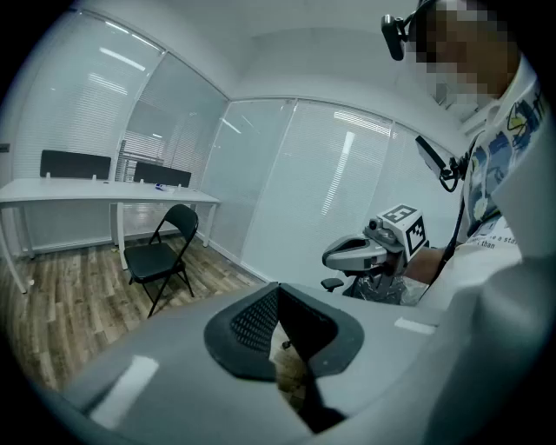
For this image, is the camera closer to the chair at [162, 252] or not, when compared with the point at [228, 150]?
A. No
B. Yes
B
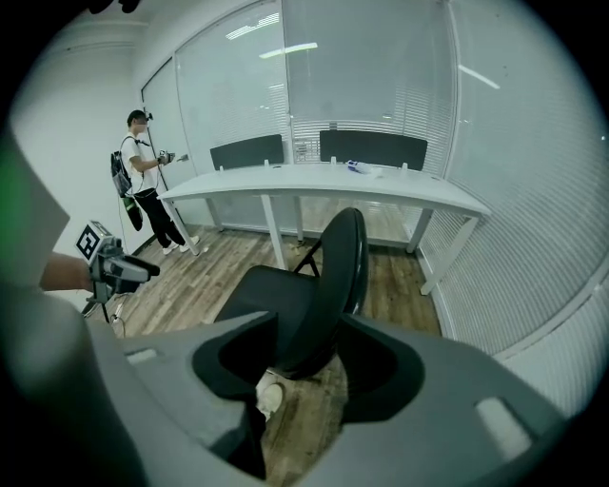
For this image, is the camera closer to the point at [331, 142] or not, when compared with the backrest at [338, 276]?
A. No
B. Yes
A
